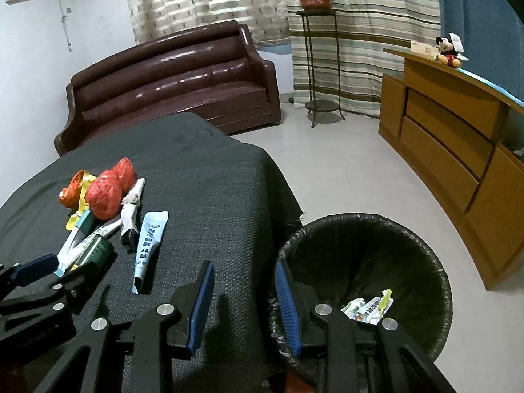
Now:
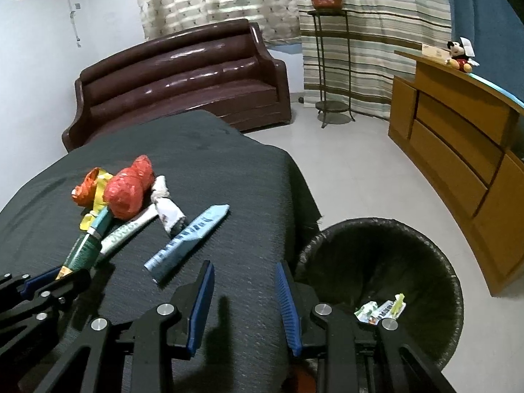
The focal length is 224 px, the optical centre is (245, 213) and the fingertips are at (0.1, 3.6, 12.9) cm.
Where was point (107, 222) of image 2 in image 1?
[90, 222]
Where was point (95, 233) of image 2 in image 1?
[79, 233]
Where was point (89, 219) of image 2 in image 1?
[74, 219]
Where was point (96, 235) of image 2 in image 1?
[81, 235]
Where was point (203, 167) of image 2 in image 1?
[183, 167]
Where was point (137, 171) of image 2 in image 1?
[117, 174]
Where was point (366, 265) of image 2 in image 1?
[351, 261]
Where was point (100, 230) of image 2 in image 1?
[85, 230]
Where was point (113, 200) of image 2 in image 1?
[92, 201]
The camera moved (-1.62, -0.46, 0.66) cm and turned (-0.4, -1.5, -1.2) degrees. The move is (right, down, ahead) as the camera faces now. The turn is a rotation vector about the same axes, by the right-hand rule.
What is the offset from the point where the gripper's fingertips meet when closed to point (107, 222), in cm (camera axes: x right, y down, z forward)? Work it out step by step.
Match in image 1: (90, 222)
Lens distortion: too large to triangulate
Depth ≈ 19.6 cm
Right of the camera ≈ -14.0 cm
Down from the camera ≈ 0.9 cm
From the fingertips = (right, down, depth) - fingertips = (-14.0, 0.9, 19.6) - (0.1, 3.6, 12.9) = (-14.1, -2.7, 6.7) cm
Is that point where the fingertips would close? no
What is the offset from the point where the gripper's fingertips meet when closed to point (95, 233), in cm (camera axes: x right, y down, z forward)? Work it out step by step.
Match in image 1: (79, 233)
Lens distortion: too large to triangulate
Depth ≈ 18.1 cm
Right of the camera ≈ -14.6 cm
Down from the camera ≈ 2.0 cm
From the fingertips = (right, down, depth) - fingertips = (-14.6, 2.0, 18.1) - (0.1, 3.6, 12.9) = (-14.7, -1.6, 5.2) cm
Is that point where the fingertips would close? no
